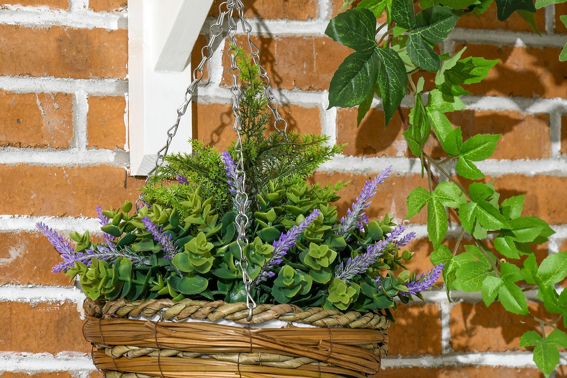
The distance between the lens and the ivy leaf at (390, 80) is 0.860 m.
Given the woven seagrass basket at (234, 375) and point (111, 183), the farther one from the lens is point (111, 183).
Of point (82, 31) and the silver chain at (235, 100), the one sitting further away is point (82, 31).
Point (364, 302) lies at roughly 0.804 m from the camera.
